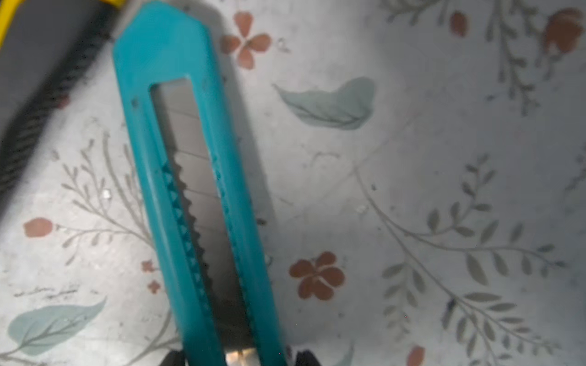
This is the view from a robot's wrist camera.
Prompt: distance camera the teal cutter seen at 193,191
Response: 0.085 m.

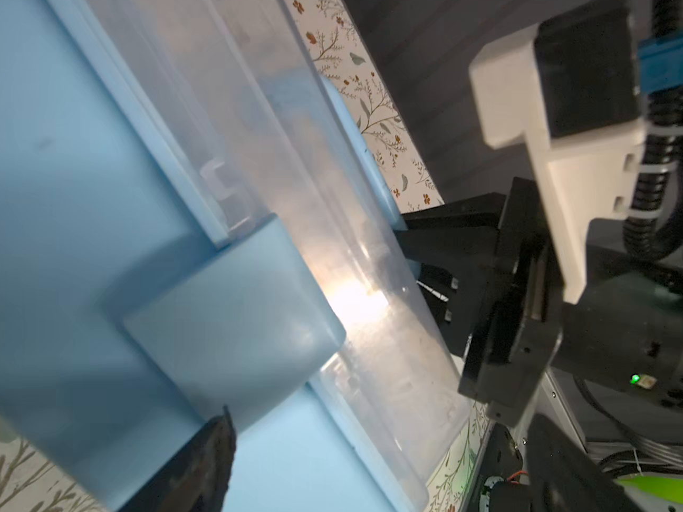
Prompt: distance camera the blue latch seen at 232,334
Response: 0.107 m.

